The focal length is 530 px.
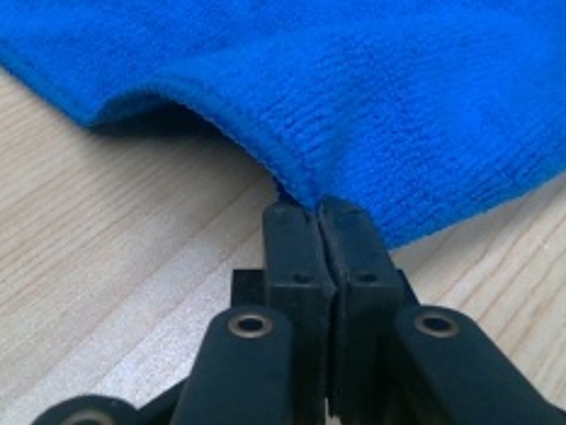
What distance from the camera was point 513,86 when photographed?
124mm

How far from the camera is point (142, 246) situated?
5.30 inches

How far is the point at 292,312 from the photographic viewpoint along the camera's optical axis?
0.077 meters

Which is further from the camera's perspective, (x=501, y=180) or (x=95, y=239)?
(x=95, y=239)

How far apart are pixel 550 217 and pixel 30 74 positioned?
6.06 inches

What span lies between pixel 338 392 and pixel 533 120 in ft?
0.249

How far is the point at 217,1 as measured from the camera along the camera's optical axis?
0.556 feet

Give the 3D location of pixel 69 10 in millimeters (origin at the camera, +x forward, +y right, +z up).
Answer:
(164, -68, 64)

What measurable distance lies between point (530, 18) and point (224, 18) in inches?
3.80

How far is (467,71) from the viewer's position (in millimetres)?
121

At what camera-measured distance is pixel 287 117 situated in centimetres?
9.6

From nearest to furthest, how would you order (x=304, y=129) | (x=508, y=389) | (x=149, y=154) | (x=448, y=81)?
1. (x=508, y=389)
2. (x=304, y=129)
3. (x=448, y=81)
4. (x=149, y=154)

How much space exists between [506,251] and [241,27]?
10.2 centimetres

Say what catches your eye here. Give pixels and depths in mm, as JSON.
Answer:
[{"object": "cloth", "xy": [421, 54], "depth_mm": 116}]

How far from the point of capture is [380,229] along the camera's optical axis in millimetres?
103

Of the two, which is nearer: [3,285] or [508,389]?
[508,389]

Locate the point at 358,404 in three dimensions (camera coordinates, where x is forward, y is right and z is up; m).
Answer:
(0.079, 0.011, -0.029)

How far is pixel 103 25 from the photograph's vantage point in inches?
6.39
